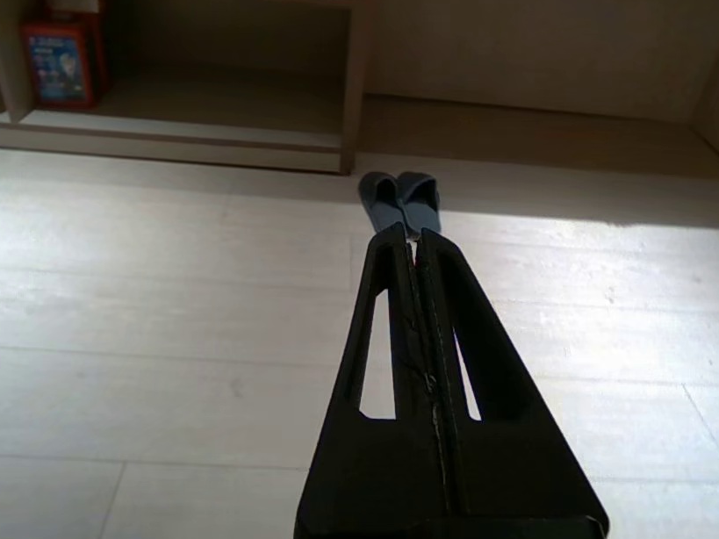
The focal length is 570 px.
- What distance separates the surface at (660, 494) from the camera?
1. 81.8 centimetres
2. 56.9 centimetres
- 1
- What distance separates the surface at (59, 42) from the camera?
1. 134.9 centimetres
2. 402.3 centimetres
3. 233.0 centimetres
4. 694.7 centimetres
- 1
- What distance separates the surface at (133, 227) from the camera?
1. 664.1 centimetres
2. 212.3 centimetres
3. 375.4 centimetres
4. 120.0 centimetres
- 4
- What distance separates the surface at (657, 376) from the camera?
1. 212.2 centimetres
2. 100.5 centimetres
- 2
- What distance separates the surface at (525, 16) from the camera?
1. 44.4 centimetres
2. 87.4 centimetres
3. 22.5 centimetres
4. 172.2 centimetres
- 4
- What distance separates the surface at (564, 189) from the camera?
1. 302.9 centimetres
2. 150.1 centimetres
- 2
